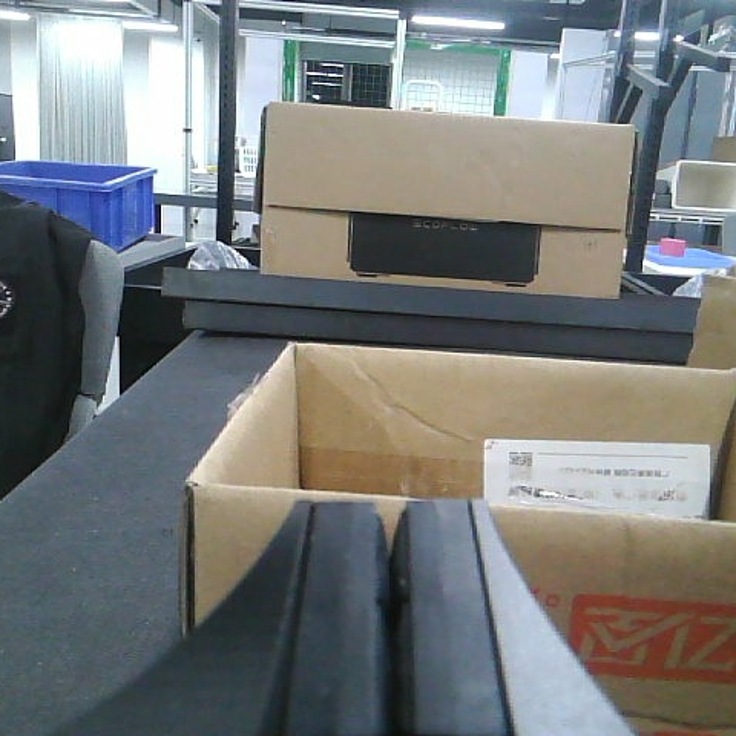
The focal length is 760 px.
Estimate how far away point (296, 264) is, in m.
0.993
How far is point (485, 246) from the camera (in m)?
0.968
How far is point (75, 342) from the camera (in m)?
1.161
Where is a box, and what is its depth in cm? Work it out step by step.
Location: (385, 195)
Edges: (261, 187), (627, 212)
Size in the image = √((627 - 261)² + (212 - 187)²) = 367 px
Physical size ≈ 46.8 cm
Depth = focal length × physical size / size in the image = 760 × 46.8 / 367 = 96.9 cm
